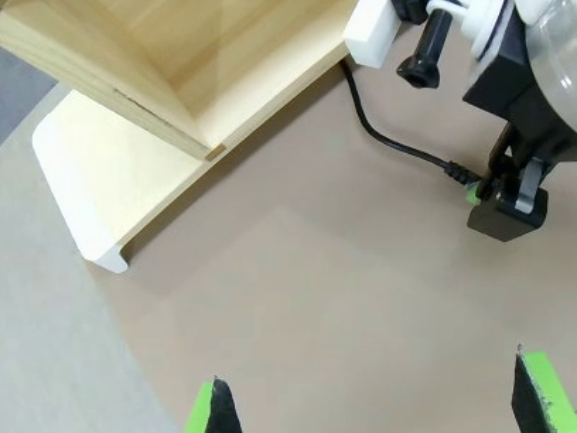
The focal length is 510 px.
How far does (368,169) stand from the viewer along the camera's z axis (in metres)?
0.48

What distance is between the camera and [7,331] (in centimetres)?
159.7

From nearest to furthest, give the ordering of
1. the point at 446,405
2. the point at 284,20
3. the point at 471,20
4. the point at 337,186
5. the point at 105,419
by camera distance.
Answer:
the point at 471,20 → the point at 446,405 → the point at 284,20 → the point at 337,186 → the point at 105,419

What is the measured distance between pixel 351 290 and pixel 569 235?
0.684 feet

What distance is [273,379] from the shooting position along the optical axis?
0.48 metres

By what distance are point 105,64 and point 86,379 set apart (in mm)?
1393

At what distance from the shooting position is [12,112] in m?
1.74

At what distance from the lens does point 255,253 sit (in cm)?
50.3

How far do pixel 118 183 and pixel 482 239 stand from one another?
357 millimetres

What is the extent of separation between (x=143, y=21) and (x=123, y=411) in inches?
49.55

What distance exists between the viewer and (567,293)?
15.98 inches

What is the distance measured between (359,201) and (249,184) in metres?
0.11

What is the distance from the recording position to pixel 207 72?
0.47 metres

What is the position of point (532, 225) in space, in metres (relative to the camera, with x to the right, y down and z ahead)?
(0.131, 0.004, 0.255)

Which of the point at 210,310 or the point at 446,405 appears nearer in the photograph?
the point at 446,405

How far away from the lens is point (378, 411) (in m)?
0.44

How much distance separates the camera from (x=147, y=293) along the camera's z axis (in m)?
0.53

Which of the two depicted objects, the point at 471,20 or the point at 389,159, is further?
the point at 389,159

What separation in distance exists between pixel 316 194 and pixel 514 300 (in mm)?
211

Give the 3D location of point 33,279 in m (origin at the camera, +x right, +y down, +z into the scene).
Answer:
(-0.870, 0.206, 1.588)

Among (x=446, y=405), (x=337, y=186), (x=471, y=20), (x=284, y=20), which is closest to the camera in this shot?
(x=471, y=20)

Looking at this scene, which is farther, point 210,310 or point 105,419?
point 105,419

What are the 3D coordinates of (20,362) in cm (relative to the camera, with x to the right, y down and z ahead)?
(-93.5, 49.5, 156.1)
